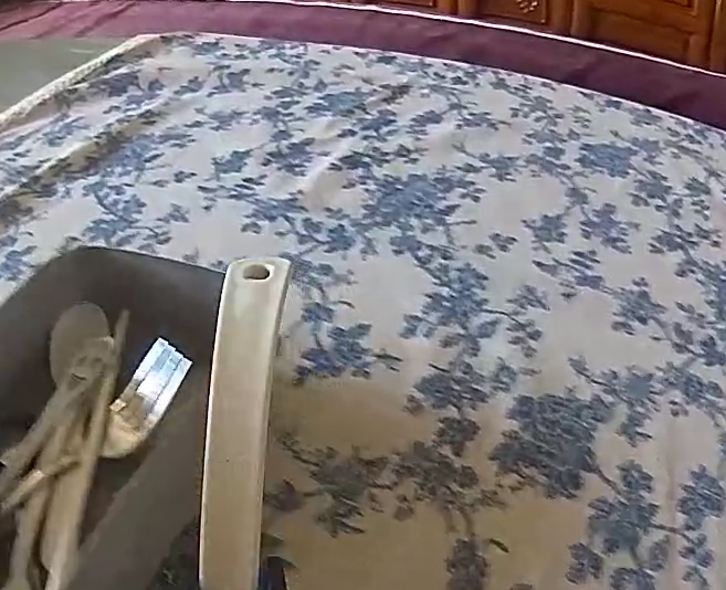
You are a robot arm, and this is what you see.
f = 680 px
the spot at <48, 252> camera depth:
418 mm
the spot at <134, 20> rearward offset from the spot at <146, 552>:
1047 mm
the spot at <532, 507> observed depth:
275 mm
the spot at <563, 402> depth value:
322 mm
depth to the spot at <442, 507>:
273 mm
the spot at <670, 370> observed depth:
344 mm
